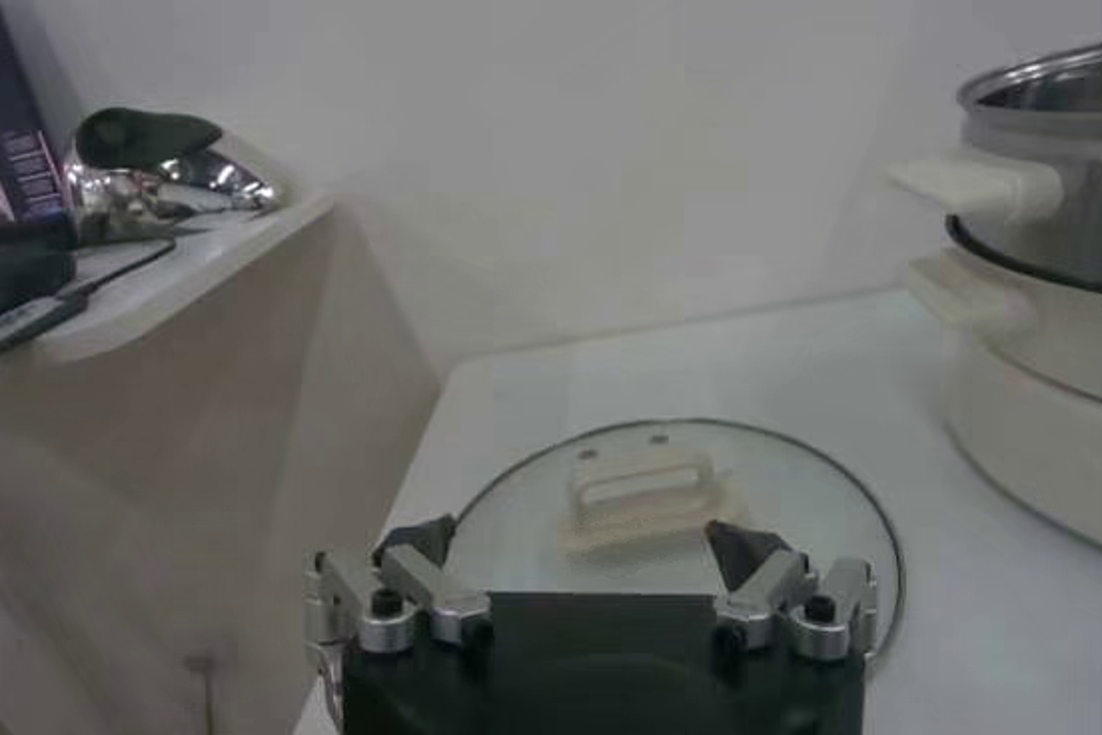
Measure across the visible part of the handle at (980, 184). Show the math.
Actual span ≈ 8.3 cm
Edges: (891, 169), (1060, 199)
Apparent span = sqrt((1060 - 891)^2 + (199 - 169)^2) = 172 px
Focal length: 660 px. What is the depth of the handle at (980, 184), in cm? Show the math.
Depth = focal length * actual span / apparent span = 660 * 8.3 / 172 = 31.8 cm
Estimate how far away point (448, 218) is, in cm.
64.2
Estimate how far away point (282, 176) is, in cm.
62.0
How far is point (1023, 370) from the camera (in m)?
0.341
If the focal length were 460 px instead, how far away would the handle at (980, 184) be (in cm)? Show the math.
Depth = focal length * actual span / apparent span = 460 * 8.3 / 172 = 22.2 cm
